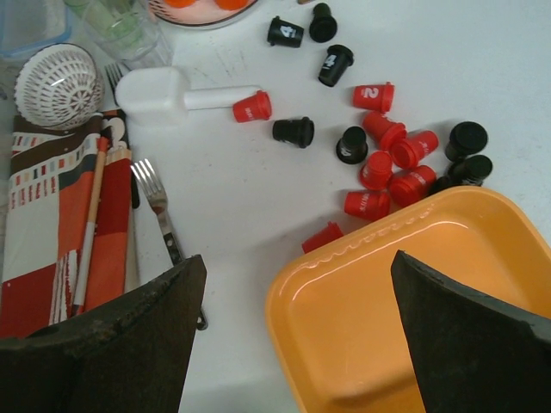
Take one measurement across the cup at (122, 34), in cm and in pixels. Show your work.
Actual span ≈ 8.6 cm
Opposite edges: (89, 34), (162, 34)
Span in the image = 162 - 89 = 73 px
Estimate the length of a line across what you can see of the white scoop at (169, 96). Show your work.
Actual span ≈ 16.5 cm
Opposite edges: (115, 96), (248, 96)
Span in the image = 248 - 115 = 133 px
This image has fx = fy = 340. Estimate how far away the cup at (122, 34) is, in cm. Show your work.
Depth = focal length * actual span / span in the image = 340 * 8.6 / 73 = 40.1 cm
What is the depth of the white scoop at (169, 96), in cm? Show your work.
Depth = focal length * actual span / span in the image = 340 * 16.5 / 133 = 42.2 cm
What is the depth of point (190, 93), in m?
0.436
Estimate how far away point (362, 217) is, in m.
0.357
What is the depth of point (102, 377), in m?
0.068
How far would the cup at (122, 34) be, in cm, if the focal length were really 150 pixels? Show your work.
Depth = focal length * actual span / span in the image = 150 * 8.6 / 73 = 17.7 cm
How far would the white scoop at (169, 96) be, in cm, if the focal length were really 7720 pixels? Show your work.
Depth = focal length * actual span / span in the image = 7720 * 16.5 / 133 = 957.7 cm
